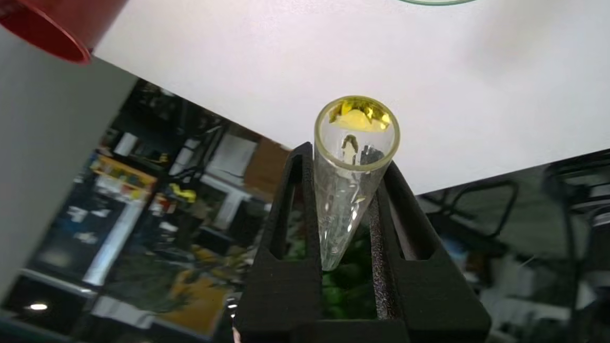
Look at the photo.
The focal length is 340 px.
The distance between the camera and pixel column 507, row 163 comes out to 0.319 m.
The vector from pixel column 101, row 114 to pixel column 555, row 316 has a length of 3.348 m.
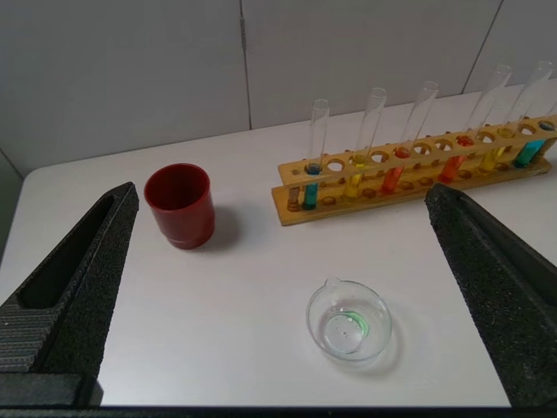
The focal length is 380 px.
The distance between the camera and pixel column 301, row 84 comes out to 0.617 m.
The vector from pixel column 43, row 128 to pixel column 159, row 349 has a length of 0.397 m.
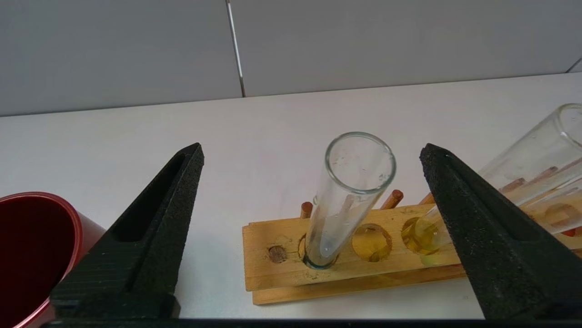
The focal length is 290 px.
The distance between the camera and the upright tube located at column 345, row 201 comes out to 0.087 m.
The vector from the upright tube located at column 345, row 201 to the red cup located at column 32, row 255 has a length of 0.241 m.
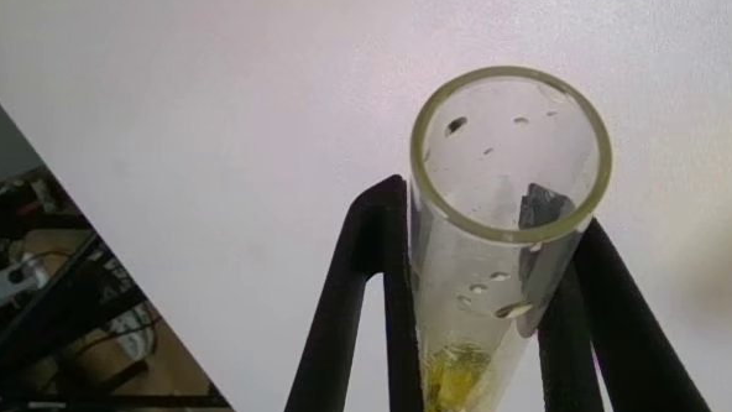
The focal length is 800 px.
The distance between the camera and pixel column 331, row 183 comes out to 0.354 m.
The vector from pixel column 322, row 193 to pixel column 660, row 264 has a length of 0.154 m.
